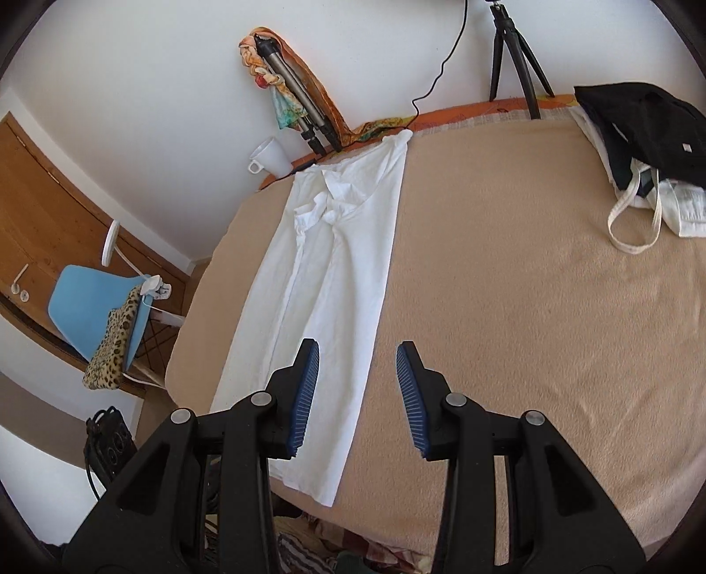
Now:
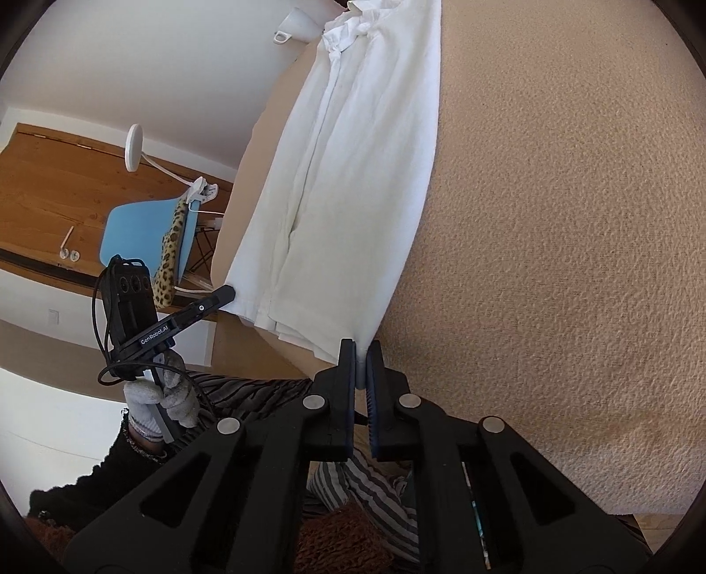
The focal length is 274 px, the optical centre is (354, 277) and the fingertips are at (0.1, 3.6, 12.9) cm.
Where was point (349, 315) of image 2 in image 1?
[314, 475]
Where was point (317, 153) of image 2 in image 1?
[284, 330]
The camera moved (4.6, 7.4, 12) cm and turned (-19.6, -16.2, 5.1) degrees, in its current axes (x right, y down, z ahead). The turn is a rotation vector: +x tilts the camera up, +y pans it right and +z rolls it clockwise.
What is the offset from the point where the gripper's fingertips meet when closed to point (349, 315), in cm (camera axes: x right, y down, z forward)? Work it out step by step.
Same point in image 1: (314, 475)
Lens distortion: too large to triangulate
Depth by eye ≈ 15.0 cm
Right of the camera = (x - centre x) · depth / focal length = (349 - 354) · 15.0 / 274 = -0.3 cm
Down from the camera = (y - centre y) · depth / focal length = (315 - 277) · 15.0 / 274 = 2.1 cm
Offset = (right, down, depth) - fingertips = (-0.3, 2.1, 15.0) - (0.1, 3.6, 12.9) = (-0.4, -1.5, 2.1) cm
Would the fingertips close on that exact spot? no
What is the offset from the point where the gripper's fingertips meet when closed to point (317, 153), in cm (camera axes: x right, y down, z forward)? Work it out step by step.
Same point in image 1: (284, 330)
Lens distortion: too large to triangulate
Depth by eye ≈ 22.2 cm
Right of the camera ≈ -3.3 cm
Down from the camera ≈ -10.9 cm
Offset = (right, down, depth) - fingertips = (-3.3, -10.9, 22.2) - (0.1, 3.6, 12.9) = (-3.4, -14.5, 9.3) cm
Would the fingertips close on that exact spot? no
